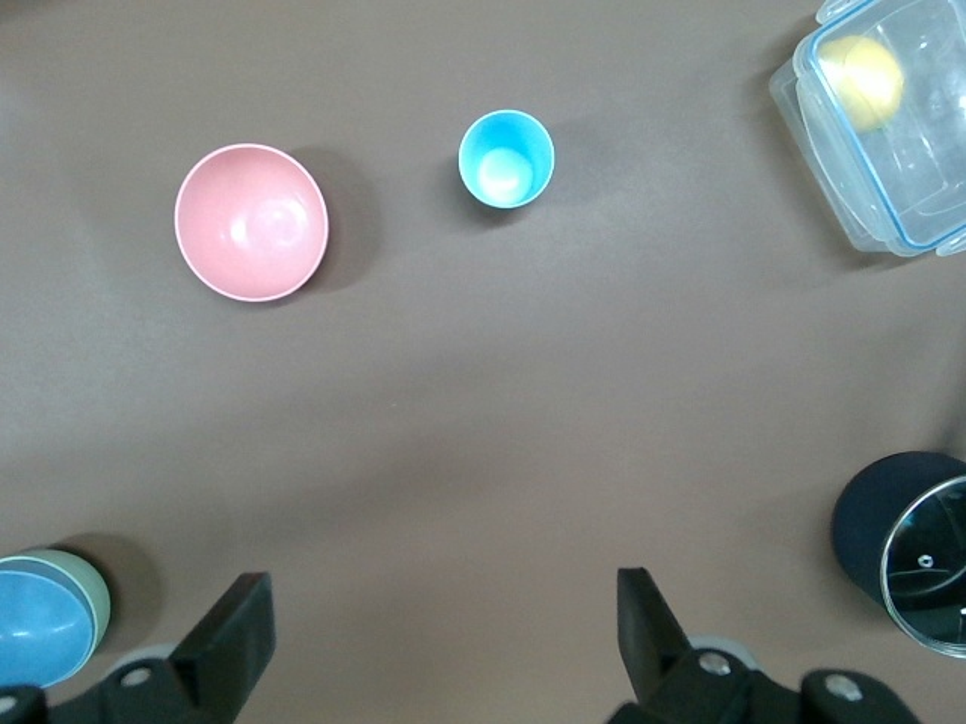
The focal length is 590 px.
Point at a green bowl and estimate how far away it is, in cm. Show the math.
Location: (86, 593)
Edges: (55, 549), (55, 684)
Apparent span = 684 − 549 = 135 px
True span ≈ 13.1 cm
Distance = focal length × true span ÷ apparent span = 590 × 13.1 ÷ 135 = 57.3 cm
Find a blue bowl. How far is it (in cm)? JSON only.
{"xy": [29, 634], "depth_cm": 58.0}
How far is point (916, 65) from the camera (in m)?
0.50
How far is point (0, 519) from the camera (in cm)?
61.1
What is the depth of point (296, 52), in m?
0.54
